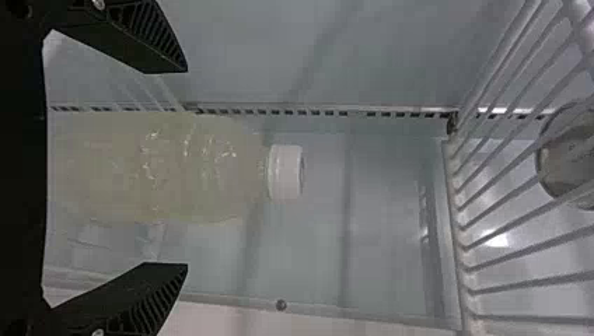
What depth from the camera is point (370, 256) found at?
290 mm

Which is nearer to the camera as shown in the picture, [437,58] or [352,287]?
[437,58]

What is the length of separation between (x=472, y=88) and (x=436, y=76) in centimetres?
3.4

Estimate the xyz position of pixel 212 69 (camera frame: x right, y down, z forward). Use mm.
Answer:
(-82, -89, 278)

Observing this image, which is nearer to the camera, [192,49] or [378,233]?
[192,49]

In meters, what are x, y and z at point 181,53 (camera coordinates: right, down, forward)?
(-0.064, -0.061, 0.162)

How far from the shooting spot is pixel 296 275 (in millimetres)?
290

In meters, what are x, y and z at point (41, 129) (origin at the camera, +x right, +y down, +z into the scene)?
(-0.071, -0.010, 0.083)

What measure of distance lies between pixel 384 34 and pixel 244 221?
0.709 ft

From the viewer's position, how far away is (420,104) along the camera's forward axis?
0.292 m

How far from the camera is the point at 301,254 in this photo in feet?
0.974

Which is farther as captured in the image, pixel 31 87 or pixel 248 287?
pixel 248 287

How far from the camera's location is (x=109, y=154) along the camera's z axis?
15.4 centimetres

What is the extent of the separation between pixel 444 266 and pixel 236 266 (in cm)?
19.8

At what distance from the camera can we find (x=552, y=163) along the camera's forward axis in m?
0.152

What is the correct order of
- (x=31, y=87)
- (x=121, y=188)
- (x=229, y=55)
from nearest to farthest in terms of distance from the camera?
(x=31, y=87), (x=121, y=188), (x=229, y=55)

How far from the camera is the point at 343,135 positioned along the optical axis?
1.105 feet

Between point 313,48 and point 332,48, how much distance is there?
0.052 ft

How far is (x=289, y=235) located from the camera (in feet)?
1.000

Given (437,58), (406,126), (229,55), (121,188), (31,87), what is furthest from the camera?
(406,126)

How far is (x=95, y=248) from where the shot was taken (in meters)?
0.291

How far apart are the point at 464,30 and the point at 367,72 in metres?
0.077
